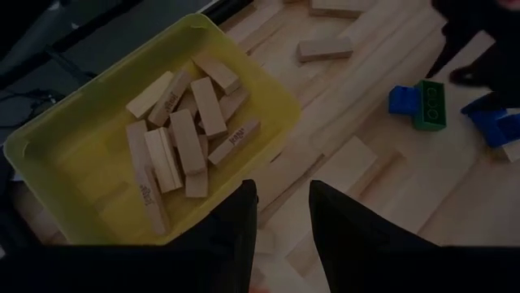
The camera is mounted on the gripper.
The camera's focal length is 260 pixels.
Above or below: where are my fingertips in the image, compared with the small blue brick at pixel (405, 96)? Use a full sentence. In the image, the fingertips are below the small blue brick at pixel (405, 96).
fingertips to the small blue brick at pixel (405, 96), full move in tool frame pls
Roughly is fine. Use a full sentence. The gripper-frame move from the fingertips to the small blue brick at pixel (405, 96) is 179 mm right, 2 mm up and 255 mm forward.
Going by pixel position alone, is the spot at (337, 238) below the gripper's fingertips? Yep.
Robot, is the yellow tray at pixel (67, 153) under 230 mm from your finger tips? nope
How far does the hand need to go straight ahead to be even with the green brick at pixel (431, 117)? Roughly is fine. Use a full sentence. The fingertips would come level with the green brick at pixel (431, 117) after a forward move of 236 mm.
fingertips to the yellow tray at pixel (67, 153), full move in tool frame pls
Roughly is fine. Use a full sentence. The fingertips will meet the yellow tray at pixel (67, 153) after a gripper-frame move of 249 mm left, 59 mm down and 201 mm forward.
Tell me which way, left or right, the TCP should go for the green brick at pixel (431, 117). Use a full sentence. For alignment with the green brick at pixel (431, 117), the direction of travel is right.
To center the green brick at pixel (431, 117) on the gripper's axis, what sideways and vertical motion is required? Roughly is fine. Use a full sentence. The sideways and vertical offset from the gripper's axis to the green brick at pixel (431, 117) is 208 mm right and 22 mm down.
